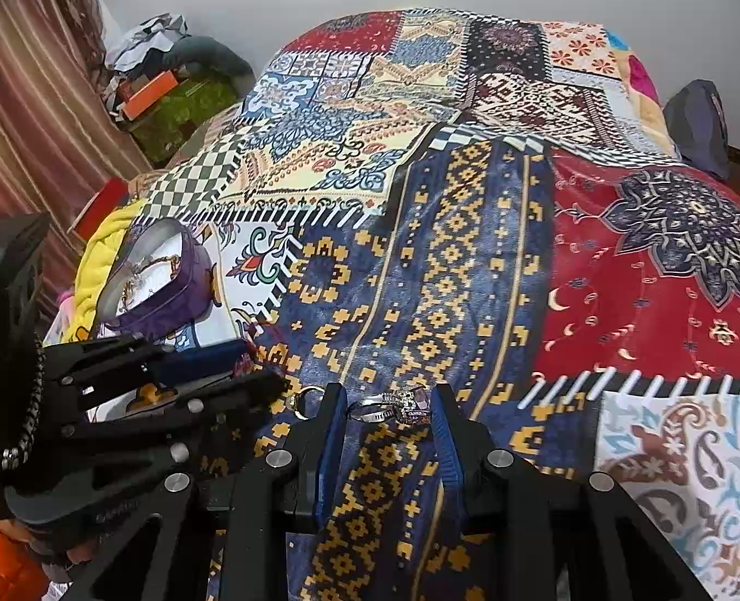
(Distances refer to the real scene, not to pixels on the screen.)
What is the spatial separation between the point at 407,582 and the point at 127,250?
390 millimetres

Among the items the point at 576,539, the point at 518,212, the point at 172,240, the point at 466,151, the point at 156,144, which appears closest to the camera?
the point at 576,539

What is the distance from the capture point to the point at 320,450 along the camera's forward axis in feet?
0.27

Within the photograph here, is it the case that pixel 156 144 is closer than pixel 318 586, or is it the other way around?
pixel 318 586

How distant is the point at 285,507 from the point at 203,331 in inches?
6.62

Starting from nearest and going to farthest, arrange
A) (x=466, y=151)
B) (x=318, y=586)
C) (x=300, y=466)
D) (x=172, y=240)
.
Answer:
(x=300, y=466) < (x=318, y=586) < (x=466, y=151) < (x=172, y=240)

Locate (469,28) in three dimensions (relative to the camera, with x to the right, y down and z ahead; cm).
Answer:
(17.8, -50.8, 46.0)

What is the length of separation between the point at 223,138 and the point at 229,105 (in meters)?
1.52

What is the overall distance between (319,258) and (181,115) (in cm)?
155.0

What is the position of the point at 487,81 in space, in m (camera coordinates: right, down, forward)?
(0.174, -0.336, 0.416)

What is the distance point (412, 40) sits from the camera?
0.50 meters

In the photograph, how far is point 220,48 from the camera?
1.15 metres

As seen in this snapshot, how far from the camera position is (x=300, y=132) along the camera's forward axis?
0.856 ft

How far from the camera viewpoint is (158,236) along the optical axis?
238 mm

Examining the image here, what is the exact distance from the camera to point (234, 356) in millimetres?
175

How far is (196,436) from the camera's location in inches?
4.59

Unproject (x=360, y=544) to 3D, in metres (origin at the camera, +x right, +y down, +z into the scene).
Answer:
(-0.005, 0.099, 0.113)

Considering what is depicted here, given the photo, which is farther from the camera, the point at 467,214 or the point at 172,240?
the point at 172,240

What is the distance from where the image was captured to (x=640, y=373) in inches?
3.35

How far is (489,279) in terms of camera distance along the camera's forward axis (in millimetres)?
164

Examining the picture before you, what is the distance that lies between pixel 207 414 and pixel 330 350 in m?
0.07

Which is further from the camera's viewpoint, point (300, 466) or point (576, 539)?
point (300, 466)

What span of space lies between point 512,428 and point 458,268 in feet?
0.29
